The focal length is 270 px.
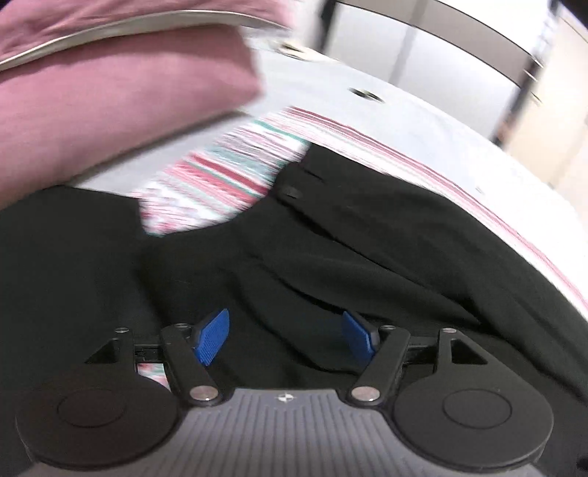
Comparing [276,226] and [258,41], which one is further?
[258,41]

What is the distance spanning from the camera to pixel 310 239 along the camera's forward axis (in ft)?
0.956

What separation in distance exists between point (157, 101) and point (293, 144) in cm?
23.7

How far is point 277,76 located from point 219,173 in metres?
0.563

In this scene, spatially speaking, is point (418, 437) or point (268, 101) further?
point (268, 101)

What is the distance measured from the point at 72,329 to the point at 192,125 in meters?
0.397

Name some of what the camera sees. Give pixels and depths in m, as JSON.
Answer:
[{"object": "pants", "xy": [367, 257], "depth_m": 0.284}, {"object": "bed", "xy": [422, 109], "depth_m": 0.885}]

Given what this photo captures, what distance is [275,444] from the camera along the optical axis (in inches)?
1.74

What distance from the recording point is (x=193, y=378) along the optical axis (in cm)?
6.6

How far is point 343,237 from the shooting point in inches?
11.68

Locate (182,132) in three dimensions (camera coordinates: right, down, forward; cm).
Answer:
(-18.5, -20.4, 42.1)

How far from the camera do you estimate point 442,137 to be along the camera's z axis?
0.709 m

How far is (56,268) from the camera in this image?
20.4cm

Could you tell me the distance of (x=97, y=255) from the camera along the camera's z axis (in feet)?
0.750

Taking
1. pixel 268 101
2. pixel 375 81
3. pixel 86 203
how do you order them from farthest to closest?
1. pixel 375 81
2. pixel 268 101
3. pixel 86 203

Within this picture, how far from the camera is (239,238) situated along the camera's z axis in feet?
0.898

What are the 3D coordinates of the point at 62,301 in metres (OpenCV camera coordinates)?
(-0.212, 0.049, 0.188)

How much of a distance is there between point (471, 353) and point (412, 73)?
200.6 cm
